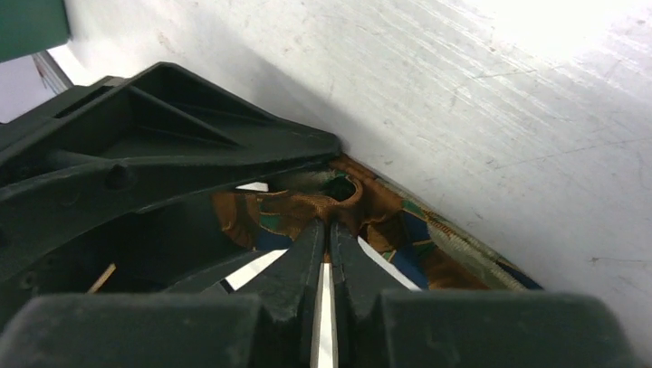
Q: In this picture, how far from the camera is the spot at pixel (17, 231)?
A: Seen from the camera, the spot at pixel (17, 231) lies at a depth of 10.1 cm.
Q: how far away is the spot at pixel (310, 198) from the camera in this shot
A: The spot at pixel (310, 198) is at a depth of 15.1 cm.
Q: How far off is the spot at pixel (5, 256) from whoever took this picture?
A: Looking through the camera, the spot at pixel (5, 256) is about 10.1 cm away.
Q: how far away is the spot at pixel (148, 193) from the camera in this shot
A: The spot at pixel (148, 193) is at a depth of 12.6 cm.
